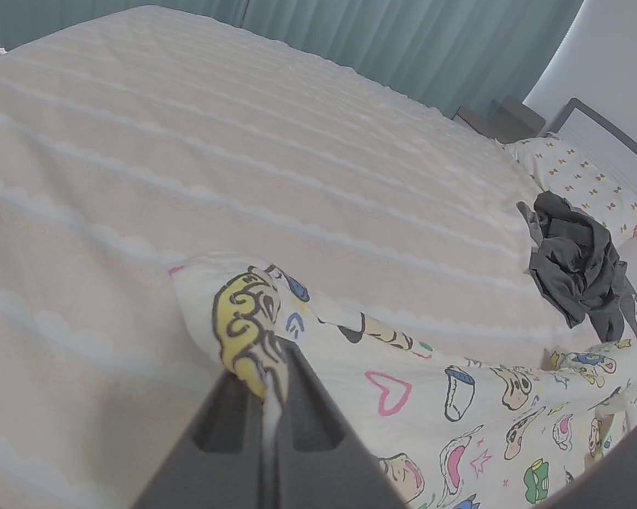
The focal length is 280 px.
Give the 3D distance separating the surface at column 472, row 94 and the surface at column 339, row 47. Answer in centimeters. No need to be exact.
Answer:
Estimated: 87 cm.
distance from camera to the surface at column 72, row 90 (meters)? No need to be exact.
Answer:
That's 0.23 m.
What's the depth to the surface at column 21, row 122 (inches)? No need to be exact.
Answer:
7 in, roughly.
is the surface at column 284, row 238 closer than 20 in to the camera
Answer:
Yep
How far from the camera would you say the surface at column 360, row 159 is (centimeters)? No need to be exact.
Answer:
Depth: 43 cm.
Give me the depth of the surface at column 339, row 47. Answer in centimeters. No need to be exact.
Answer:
105 cm from the camera.
